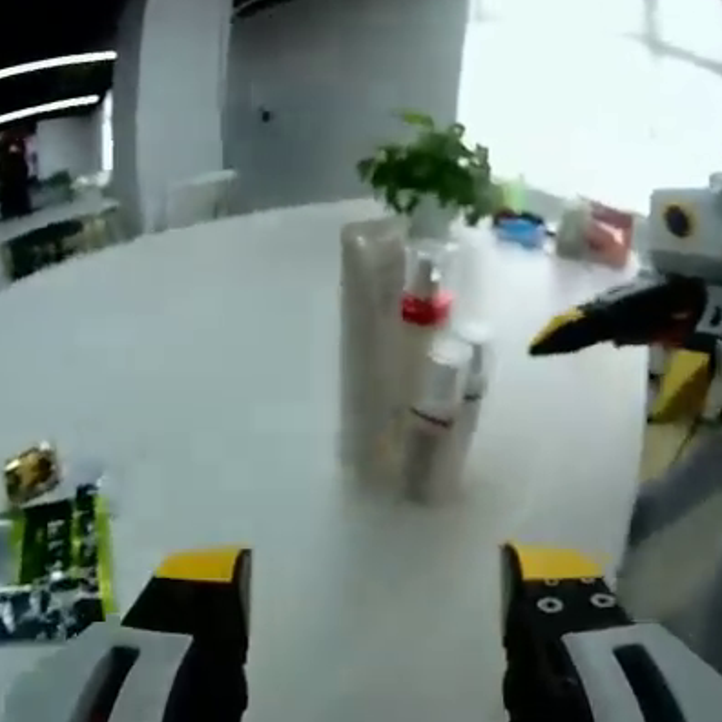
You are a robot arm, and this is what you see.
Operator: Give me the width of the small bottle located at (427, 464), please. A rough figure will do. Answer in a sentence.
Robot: To fit around the small bottle located at (427, 464), the fingers should spread 1 inch.
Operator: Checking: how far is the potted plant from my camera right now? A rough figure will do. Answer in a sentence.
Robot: Along the camera's viewing axis, the potted plant is 34 inches out.
